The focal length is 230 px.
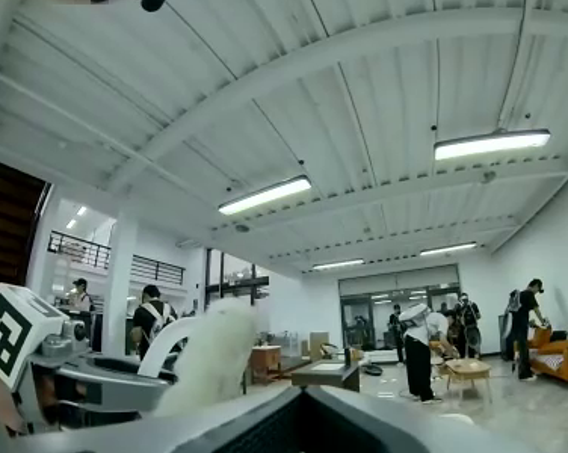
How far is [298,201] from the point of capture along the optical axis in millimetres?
3095

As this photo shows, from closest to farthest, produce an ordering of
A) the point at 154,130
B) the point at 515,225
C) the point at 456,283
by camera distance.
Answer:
the point at 154,130
the point at 515,225
the point at 456,283

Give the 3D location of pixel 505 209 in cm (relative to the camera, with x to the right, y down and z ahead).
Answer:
(366.1, -47.5, 287.7)

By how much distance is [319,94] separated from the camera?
1.73 meters

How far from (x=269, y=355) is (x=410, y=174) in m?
3.83

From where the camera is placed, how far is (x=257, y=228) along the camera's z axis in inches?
132.54

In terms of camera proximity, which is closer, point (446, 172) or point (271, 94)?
point (271, 94)

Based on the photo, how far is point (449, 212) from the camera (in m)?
3.15

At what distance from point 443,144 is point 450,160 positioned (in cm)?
75.7

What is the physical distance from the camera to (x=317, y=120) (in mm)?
1952

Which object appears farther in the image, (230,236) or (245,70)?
(230,236)

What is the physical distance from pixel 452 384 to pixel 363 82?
13.187ft

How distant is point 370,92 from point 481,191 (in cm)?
230.0

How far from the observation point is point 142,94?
5.295 ft

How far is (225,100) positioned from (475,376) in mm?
3601

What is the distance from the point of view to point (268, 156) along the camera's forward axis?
7.760 ft

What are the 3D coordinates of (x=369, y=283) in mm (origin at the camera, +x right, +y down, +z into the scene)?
(1866, 1207, 4643)

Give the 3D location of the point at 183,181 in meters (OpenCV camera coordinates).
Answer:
(-1.122, -0.520, 2.523)

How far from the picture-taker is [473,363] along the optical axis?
2.00 m

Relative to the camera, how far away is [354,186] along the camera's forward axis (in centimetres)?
276.8

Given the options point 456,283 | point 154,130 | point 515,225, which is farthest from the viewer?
point 456,283

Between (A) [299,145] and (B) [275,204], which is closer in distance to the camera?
(A) [299,145]

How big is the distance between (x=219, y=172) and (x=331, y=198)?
1.40 m
